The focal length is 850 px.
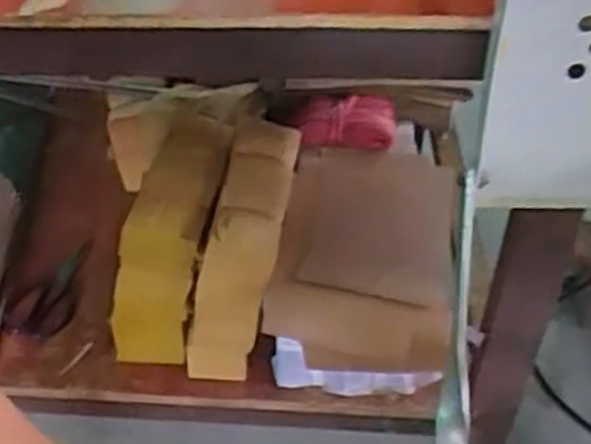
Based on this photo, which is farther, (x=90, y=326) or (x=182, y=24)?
(x=90, y=326)

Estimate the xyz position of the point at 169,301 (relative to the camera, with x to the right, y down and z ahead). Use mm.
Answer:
(-153, 95, 1007)

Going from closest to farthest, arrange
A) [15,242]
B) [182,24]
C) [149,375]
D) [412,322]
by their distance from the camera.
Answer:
[182,24]
[412,322]
[149,375]
[15,242]

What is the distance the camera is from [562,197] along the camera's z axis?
0.622 m

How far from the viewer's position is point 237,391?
3.451 ft

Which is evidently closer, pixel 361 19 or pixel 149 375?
pixel 361 19

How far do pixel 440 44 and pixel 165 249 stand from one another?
0.389 m

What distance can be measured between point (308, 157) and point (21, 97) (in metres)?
0.608

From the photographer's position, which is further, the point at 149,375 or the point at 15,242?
the point at 15,242

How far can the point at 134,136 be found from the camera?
1.259 metres

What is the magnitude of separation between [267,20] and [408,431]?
1.941 feet

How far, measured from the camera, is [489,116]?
0.583 metres

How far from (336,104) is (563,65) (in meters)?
0.606

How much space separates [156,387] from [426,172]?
0.433 metres

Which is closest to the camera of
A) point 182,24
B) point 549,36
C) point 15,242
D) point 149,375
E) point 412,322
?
point 549,36

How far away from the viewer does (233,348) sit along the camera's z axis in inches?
40.69

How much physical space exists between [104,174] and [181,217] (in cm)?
38.1

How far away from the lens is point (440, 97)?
47.41 inches

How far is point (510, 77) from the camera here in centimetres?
57.1

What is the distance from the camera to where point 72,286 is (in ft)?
3.807

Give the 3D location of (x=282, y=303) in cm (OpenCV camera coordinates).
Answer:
(-1.7, 9.0, 94.0)

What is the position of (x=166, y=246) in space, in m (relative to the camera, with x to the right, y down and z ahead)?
(-0.148, 0.028, 0.954)

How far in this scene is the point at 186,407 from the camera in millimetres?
1048
